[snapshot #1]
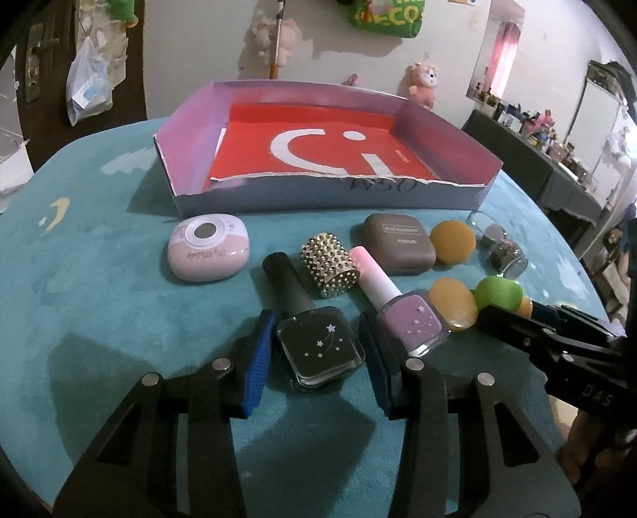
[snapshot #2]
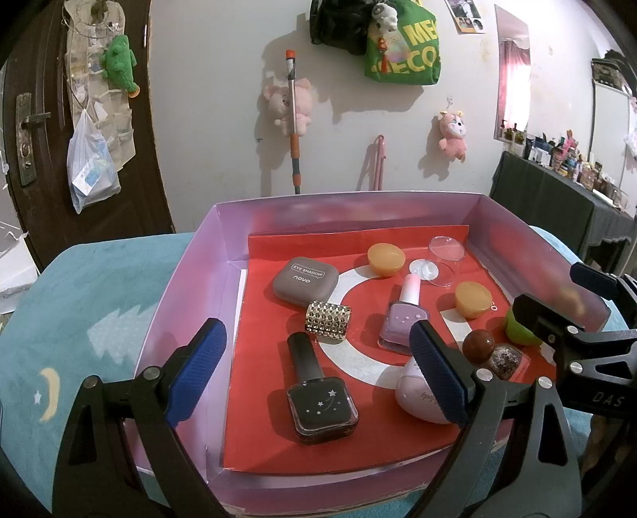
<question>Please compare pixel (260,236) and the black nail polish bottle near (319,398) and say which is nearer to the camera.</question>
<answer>The black nail polish bottle near (319,398)</answer>
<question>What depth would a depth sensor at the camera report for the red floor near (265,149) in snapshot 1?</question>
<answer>Roughly 258 mm</answer>
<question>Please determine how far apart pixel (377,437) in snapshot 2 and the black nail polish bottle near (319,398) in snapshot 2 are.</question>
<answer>Roughly 45 mm</answer>
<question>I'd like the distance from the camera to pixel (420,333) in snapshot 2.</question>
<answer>Roughly 96 mm</answer>
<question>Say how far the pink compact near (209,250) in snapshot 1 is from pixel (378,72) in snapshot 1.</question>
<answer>Roughly 1268 mm</answer>
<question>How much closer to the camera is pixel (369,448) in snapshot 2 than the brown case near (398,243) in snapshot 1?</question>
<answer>52 mm</answer>
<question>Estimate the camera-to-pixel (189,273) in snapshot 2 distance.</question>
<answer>Roughly 153 mm</answer>
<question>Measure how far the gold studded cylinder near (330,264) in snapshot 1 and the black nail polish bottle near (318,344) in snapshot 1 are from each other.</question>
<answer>Roughly 47 mm</answer>
